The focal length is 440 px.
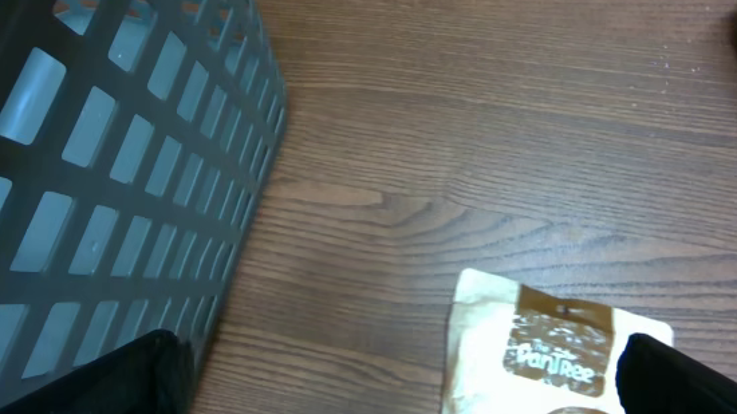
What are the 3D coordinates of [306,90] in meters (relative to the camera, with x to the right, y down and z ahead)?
(-0.053, -0.101, 0.379)

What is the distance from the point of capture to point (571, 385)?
30.2cm

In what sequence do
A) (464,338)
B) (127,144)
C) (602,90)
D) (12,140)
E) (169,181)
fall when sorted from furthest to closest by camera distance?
(602,90) > (464,338) > (169,181) > (127,144) > (12,140)

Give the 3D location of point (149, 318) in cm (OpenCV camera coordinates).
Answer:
(-11.2, 5.7, 22.8)

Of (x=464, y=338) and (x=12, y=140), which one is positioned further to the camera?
(x=464, y=338)

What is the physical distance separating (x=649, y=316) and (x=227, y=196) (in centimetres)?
30.7

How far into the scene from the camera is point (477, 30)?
0.370m

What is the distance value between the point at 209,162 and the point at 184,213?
3.3 centimetres

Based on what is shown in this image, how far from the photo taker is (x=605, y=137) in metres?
0.336

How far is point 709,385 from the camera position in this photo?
6.7 centimetres

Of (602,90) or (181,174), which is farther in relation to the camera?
(602,90)

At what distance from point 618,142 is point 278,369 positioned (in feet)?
1.043

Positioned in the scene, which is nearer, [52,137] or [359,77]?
[52,137]

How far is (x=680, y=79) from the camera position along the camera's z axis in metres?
0.338

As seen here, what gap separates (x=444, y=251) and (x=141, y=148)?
0.724ft

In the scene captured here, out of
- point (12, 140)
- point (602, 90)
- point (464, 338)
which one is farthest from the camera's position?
point (602, 90)

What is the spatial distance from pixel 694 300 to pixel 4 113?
0.393 meters

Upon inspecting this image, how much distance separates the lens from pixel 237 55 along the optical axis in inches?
9.95

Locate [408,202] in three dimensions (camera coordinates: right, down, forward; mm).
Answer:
(32, -3, 346)

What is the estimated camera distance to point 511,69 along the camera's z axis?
35.9 centimetres

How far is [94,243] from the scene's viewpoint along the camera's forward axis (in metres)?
0.174

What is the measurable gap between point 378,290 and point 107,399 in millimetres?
267

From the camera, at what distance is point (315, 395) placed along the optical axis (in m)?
0.324
